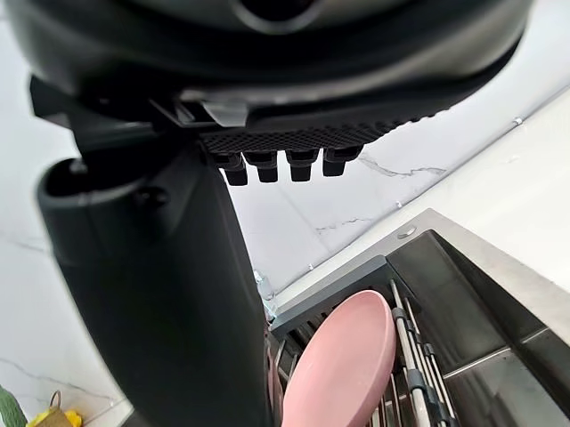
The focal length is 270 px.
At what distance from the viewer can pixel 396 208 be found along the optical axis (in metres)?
0.499

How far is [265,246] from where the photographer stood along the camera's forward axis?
57.1 cm

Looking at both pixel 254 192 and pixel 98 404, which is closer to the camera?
pixel 254 192

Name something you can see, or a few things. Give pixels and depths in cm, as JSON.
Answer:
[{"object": "pink plate", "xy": [343, 364], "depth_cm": 30.0}]

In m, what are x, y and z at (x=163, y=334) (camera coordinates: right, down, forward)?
(-0.025, 0.023, 0.053)

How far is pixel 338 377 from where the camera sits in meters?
0.289

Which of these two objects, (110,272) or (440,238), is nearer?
(110,272)

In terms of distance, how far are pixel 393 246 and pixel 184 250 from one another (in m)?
0.368

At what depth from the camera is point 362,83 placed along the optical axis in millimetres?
48

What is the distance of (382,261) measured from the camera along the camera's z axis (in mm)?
356

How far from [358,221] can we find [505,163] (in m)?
0.239

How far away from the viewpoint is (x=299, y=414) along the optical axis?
0.975 feet

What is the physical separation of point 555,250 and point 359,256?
0.827 ft

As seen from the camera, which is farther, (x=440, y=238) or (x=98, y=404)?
(x=98, y=404)

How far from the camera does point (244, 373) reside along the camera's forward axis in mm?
65

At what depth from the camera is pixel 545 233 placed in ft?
0.735

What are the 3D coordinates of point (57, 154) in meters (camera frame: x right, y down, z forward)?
(-0.459, -0.126, 0.528)

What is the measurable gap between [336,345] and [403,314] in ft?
0.356
